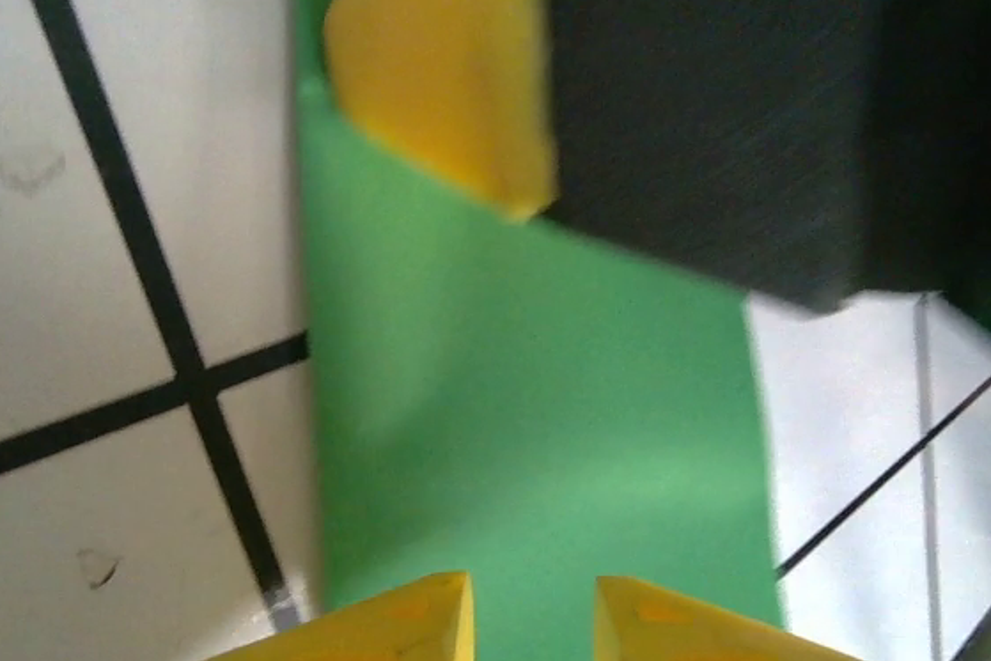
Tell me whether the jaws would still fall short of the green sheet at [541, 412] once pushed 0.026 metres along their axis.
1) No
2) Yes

2) Yes

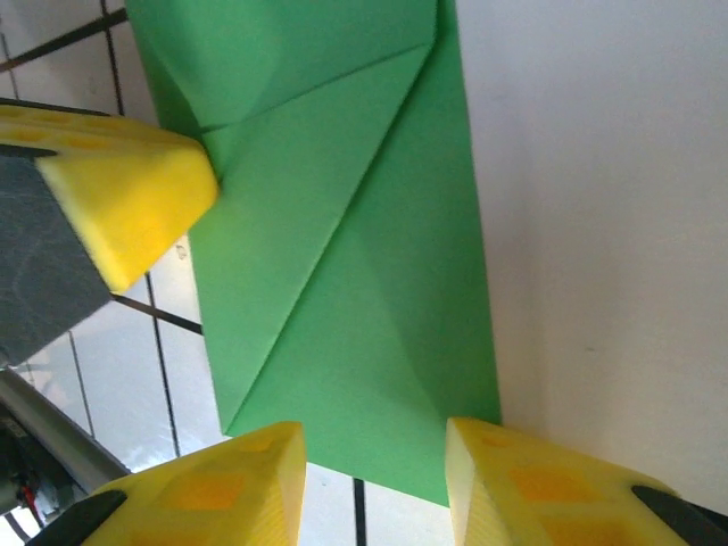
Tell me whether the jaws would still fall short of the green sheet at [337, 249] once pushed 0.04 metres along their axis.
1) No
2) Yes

1) No

